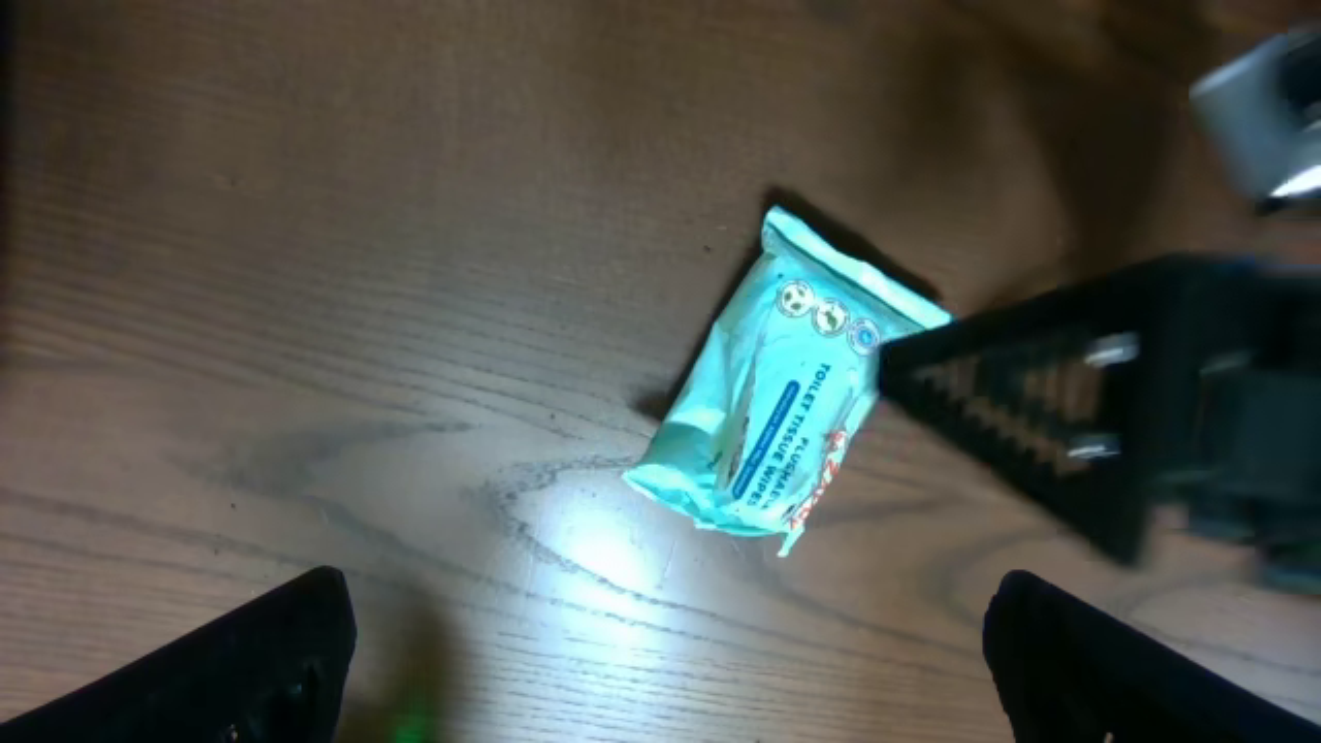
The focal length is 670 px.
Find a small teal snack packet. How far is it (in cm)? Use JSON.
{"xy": [781, 376], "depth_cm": 24.8}
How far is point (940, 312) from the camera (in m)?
0.271
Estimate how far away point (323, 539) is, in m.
0.291
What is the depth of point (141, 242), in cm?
25.4
